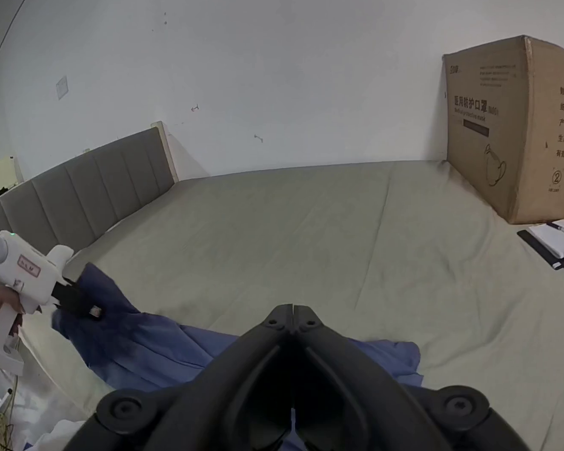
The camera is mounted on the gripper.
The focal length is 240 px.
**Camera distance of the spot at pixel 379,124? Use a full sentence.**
The spot at pixel 379,124 is at a depth of 98 cm.

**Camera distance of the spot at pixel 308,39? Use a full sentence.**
The spot at pixel 308,39 is at a depth of 85 cm.

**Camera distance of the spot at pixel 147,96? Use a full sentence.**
The spot at pixel 147,96 is at a depth of 117 cm.

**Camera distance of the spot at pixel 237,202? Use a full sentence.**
The spot at pixel 237,202 is at a depth of 90 cm.

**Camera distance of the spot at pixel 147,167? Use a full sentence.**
The spot at pixel 147,167 is at a depth of 114 cm.

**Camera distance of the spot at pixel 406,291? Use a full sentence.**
The spot at pixel 406,291 is at a depth of 39 cm.

